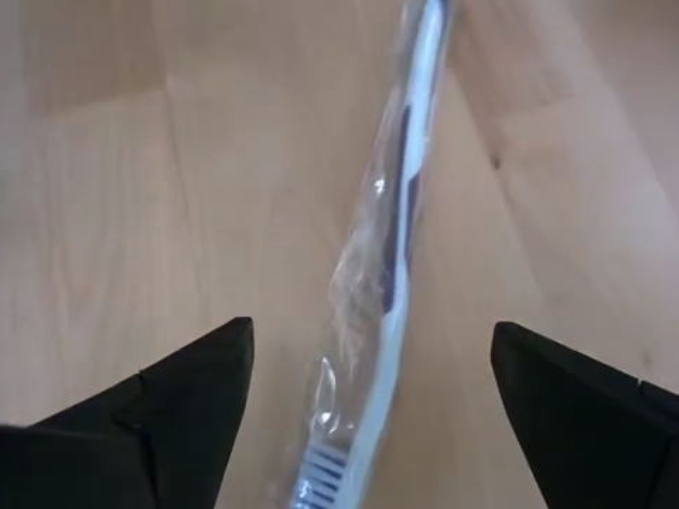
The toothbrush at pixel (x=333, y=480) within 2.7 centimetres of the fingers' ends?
No
